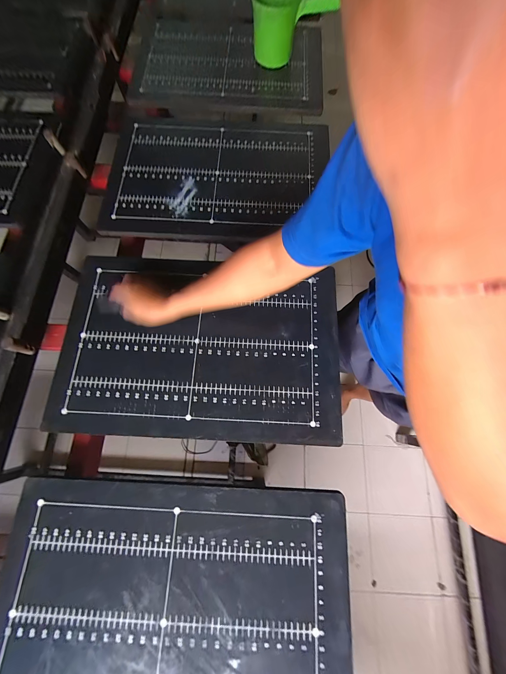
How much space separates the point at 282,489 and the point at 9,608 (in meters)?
0.50

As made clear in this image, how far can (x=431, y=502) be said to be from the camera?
4.085 feet

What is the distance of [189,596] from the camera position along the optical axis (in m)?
0.41

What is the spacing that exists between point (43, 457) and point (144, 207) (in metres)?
1.46

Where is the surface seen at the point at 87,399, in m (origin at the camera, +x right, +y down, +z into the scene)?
(-0.341, 0.131, 0.503)

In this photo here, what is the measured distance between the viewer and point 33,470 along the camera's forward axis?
1.23 metres

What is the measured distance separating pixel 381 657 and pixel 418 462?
0.89 m

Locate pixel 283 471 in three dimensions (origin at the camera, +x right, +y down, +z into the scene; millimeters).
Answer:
(164, 704, 1269)

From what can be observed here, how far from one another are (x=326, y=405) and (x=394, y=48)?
0.49 metres

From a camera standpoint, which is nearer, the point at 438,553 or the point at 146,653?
the point at 146,653

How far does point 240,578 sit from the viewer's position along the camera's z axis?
0.42 meters

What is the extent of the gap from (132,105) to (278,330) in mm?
927

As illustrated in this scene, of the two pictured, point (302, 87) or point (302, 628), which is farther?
point (302, 87)

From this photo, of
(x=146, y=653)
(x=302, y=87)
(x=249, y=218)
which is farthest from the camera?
(x=302, y=87)

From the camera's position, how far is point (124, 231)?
0.63 m

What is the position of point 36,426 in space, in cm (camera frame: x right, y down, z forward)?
(-118.4, 49.6, 134.3)

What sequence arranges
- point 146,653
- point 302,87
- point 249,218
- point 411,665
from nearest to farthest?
point 146,653 → point 249,218 → point 302,87 → point 411,665

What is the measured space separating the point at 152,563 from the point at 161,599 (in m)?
0.05

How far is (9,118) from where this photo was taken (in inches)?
28.57

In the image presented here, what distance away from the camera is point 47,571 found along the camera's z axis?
419 millimetres

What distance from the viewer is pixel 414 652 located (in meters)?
1.16

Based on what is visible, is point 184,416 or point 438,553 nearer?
point 184,416

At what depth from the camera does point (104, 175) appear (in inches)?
27.32
